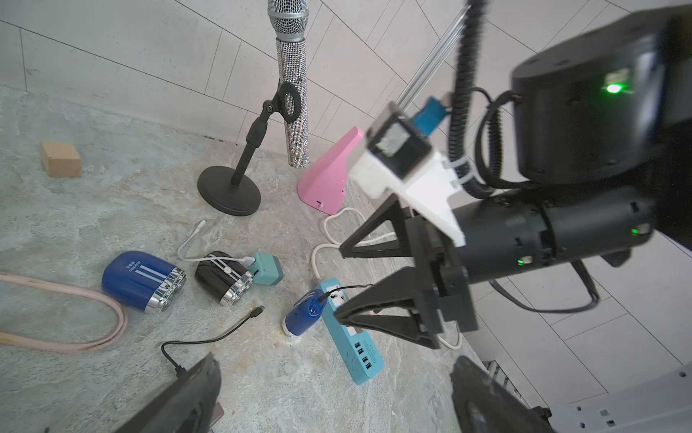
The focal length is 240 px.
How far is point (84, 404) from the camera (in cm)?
20.4
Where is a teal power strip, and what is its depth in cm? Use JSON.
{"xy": [361, 357], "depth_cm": 38.2}
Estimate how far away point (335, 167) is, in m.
0.58
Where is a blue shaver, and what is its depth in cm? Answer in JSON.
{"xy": [140, 280], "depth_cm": 26.7}
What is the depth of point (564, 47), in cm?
13.6
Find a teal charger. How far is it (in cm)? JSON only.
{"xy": [265, 269], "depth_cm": 36.4}
